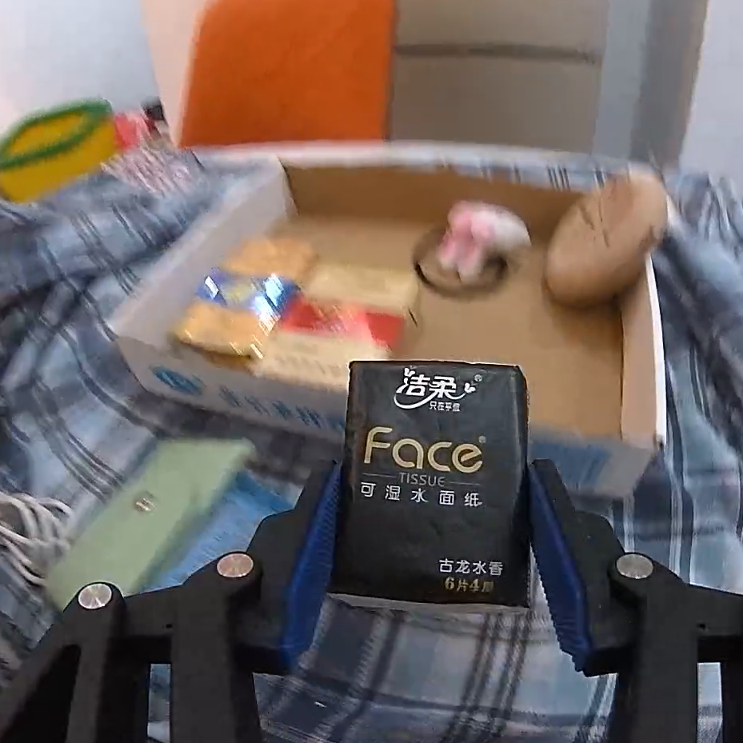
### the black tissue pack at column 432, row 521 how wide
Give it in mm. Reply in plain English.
A gripper closing on the black tissue pack at column 432, row 521 needs an opening of about 43 millimeters.

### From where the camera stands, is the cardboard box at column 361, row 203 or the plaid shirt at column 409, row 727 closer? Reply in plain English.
Measured from the camera, the closer of the cardboard box at column 361, row 203 and the plaid shirt at column 409, row 727 is the plaid shirt.

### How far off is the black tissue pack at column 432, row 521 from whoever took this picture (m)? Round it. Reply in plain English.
From where the picture was taken, the black tissue pack at column 432, row 521 is about 0.11 meters away.

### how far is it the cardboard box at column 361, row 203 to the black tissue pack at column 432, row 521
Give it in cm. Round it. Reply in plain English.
Measured in 3D, the distance from the cardboard box at column 361, row 203 to the black tissue pack at column 432, row 521 is 26 centimeters.

